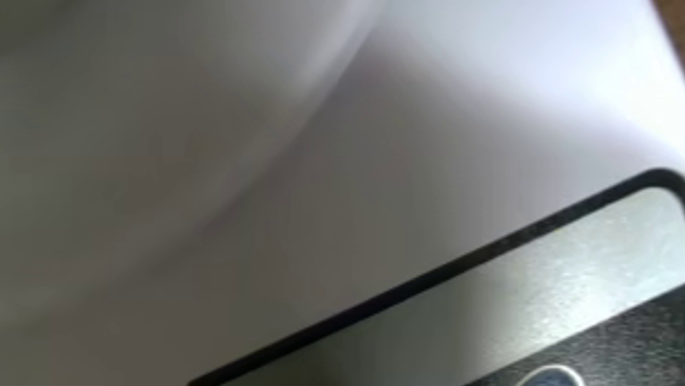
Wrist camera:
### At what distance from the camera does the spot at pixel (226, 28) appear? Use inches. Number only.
3.5

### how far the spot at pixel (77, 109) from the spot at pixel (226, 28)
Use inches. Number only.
0.8

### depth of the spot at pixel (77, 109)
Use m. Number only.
0.089

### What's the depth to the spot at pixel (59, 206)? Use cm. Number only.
8.9

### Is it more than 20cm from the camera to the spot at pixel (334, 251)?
no

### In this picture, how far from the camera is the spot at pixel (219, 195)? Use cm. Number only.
9.0

